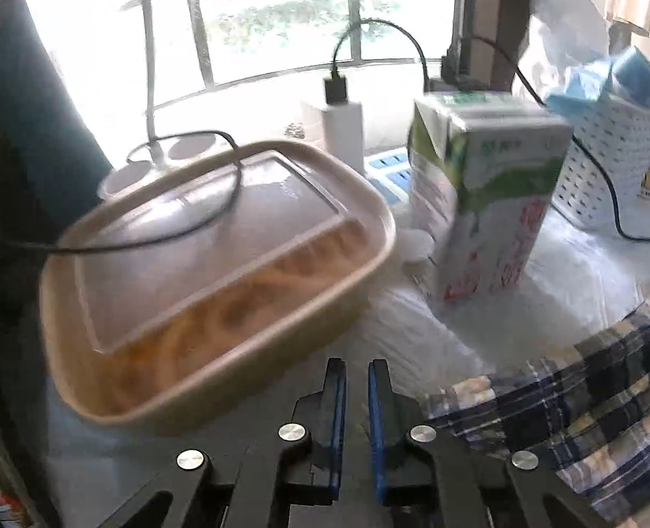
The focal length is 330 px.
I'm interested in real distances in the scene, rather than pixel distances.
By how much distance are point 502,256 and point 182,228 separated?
0.158m

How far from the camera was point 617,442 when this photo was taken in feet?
0.291

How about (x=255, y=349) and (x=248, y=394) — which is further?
(x=248, y=394)

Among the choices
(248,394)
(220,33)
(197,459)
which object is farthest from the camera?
(220,33)

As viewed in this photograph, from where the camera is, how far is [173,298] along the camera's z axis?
11.2cm

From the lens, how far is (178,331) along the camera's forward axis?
0.346 feet

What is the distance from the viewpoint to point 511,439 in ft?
0.341

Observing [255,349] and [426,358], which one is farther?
[426,358]

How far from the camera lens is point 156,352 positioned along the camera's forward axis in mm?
100

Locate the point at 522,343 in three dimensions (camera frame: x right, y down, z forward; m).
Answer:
(0.107, 0.042, 0.151)

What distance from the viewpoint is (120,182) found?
156mm

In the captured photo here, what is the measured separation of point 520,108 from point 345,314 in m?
0.120

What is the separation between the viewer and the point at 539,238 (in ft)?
0.663

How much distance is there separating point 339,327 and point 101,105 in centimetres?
190.1

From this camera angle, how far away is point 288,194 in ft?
0.483

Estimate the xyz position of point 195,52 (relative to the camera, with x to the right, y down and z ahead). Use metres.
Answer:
(-0.701, -1.107, 1.353)

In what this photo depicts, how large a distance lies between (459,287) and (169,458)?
0.172 m

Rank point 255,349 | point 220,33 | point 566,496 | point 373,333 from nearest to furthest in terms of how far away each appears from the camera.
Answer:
point 566,496 → point 255,349 → point 373,333 → point 220,33

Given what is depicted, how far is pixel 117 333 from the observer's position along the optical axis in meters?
0.102

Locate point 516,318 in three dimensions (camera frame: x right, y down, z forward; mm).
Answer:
(108, 30, 161)

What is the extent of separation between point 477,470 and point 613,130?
231 millimetres

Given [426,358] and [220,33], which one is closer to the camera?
[426,358]
